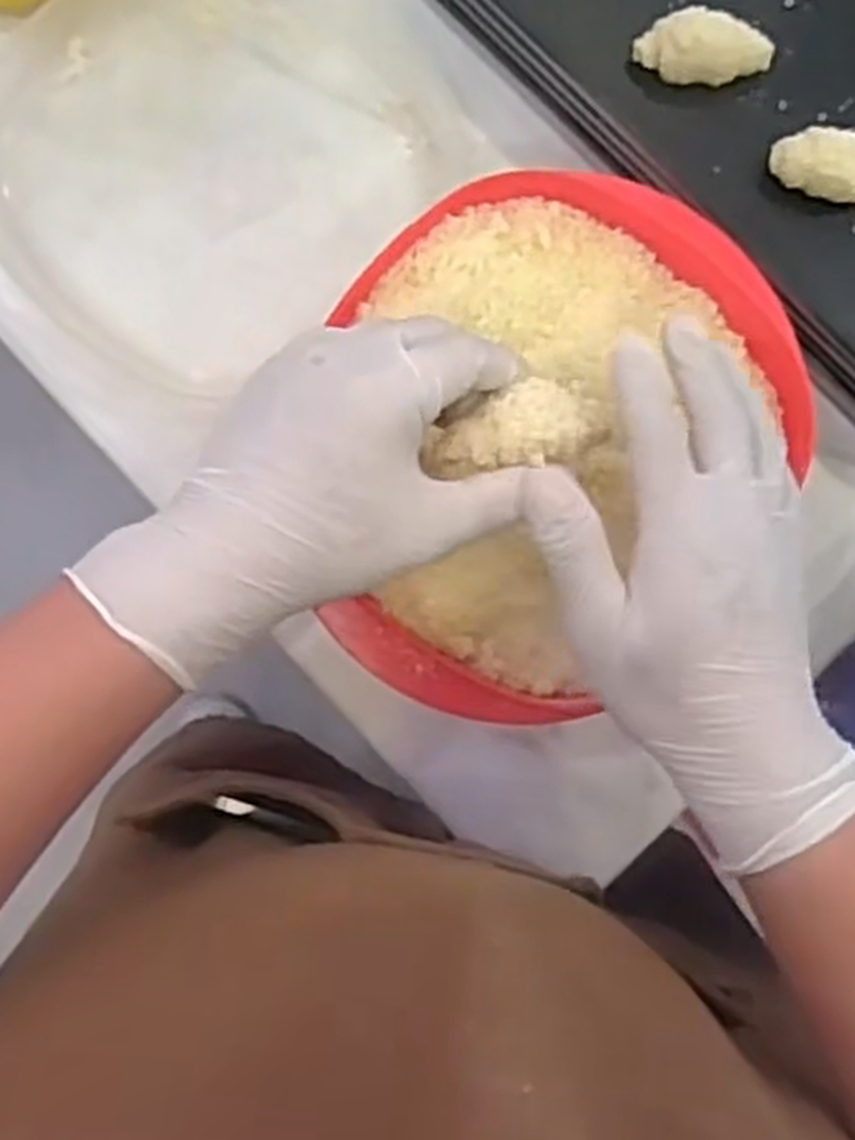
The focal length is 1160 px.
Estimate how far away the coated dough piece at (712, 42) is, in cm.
56.4
